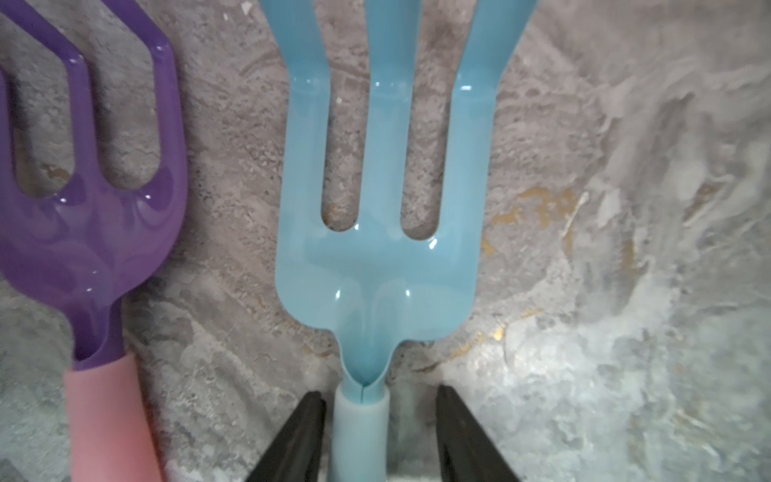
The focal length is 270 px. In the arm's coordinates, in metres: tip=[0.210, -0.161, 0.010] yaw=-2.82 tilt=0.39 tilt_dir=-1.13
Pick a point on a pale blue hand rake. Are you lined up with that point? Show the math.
Pale blue hand rake: pixel (373, 285)
Where the gripper would land: (379, 399)
Offset right in the picture ≈ -0.001 m
Offset up in the picture ≈ 0.039 m
Picture right, in the arm's axes = (cos(yaw), sin(yaw)) = (cos(-2.82), sin(-2.82)) = (-0.949, -0.316)
Picture up, in the arm's axes = (-sin(yaw), cos(yaw)) = (0.316, -0.949)
Move = offset right * picture right + offset up * picture up = -0.001 * (-0.949, -0.316) + 0.039 * (0.316, -0.949) = (0.013, -0.037) m
Goal = tip + move = (0.210, -0.161) + (0.013, -0.037) = (0.223, -0.198) m
Distance to move = sqrt(0.013^2 + (-0.037)^2) = 0.039 m
Lined up (within 0.02 m)? 0.039 >= 0.02, so no
